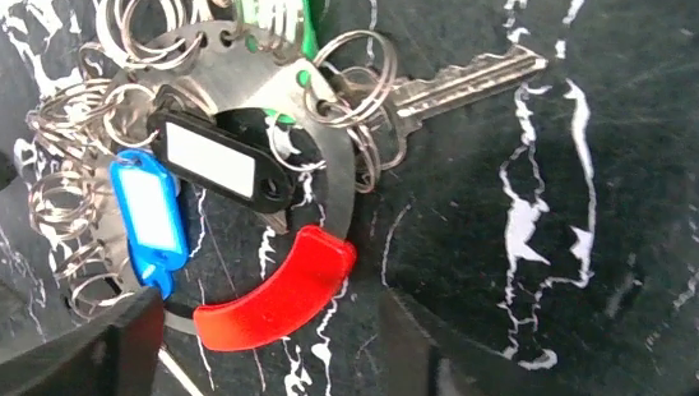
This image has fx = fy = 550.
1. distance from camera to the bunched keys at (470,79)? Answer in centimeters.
About 11.9 centimetres.
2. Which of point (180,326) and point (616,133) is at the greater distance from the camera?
Point (180,326).
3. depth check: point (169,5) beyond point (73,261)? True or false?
False.
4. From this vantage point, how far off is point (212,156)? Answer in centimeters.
About 15.3 centimetres.
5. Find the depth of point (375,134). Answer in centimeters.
About 13.5 centimetres.
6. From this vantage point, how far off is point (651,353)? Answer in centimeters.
About 12.3 centimetres.
